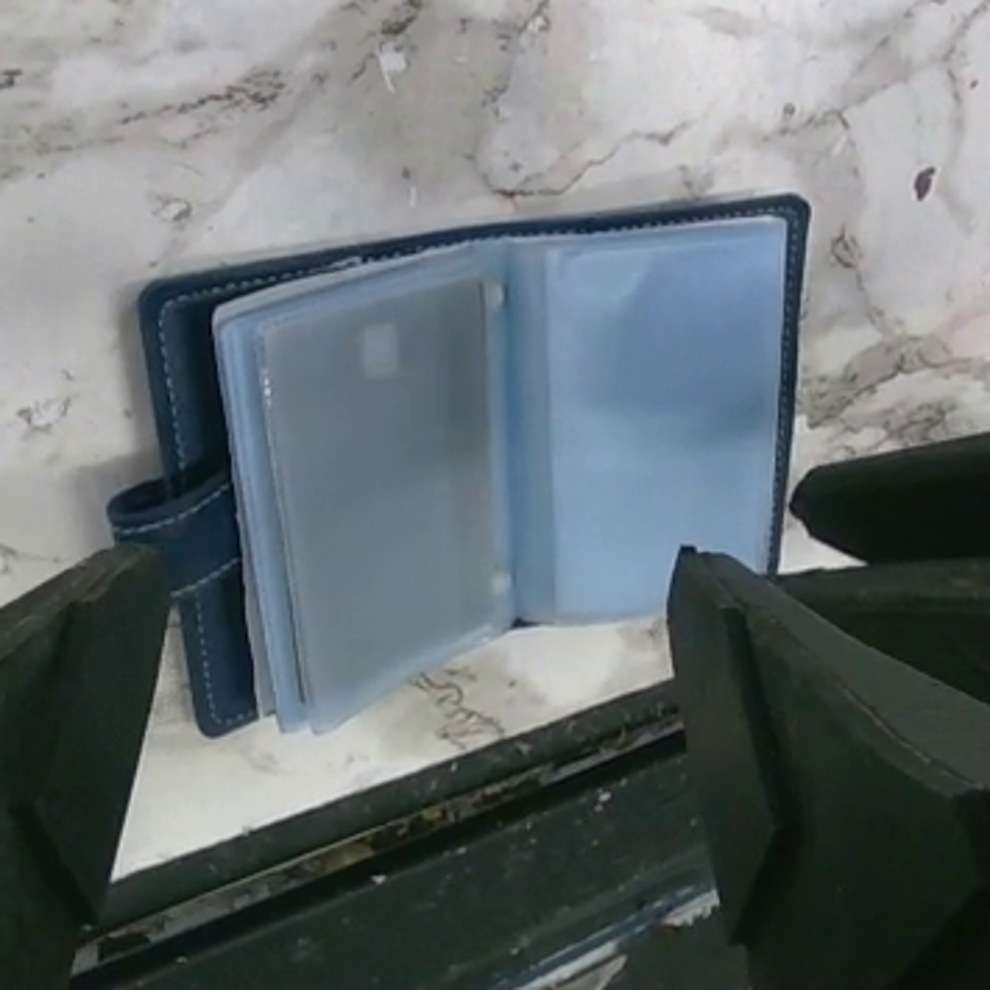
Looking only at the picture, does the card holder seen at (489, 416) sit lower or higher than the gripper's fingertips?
higher
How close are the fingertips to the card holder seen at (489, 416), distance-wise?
97 millimetres
